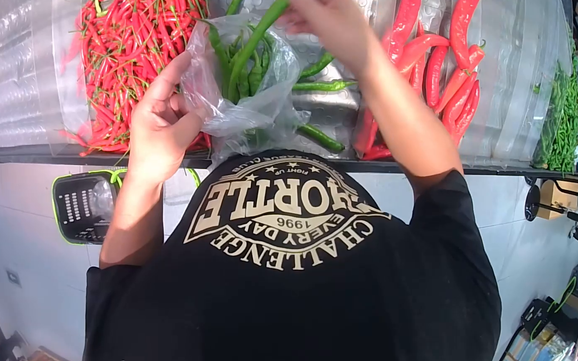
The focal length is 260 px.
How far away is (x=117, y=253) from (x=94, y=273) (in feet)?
0.211

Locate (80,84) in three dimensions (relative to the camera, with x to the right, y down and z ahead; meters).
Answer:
(-0.462, -0.215, 0.408)

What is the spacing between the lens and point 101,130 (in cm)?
45.8

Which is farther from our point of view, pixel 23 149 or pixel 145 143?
pixel 23 149

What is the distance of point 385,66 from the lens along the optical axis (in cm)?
26.4

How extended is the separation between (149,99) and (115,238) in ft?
0.645

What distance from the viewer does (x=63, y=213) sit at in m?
0.983

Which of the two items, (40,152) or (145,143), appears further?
(40,152)

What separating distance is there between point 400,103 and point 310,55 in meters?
0.250

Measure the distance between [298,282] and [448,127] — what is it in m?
0.512

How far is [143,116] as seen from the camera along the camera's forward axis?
0.237 metres

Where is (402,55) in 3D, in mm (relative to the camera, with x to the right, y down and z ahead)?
(221, -229, 411)

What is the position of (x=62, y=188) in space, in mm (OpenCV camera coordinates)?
(-1199, 61, 979)

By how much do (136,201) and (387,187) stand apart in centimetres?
143.9

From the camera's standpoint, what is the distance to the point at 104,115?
440 millimetres

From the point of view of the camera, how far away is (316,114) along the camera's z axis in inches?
21.01

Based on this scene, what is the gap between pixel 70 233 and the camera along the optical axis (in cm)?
96.4

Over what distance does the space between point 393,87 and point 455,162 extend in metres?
0.144

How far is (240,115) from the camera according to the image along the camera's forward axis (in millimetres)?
316

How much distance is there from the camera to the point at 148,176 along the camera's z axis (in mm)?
259
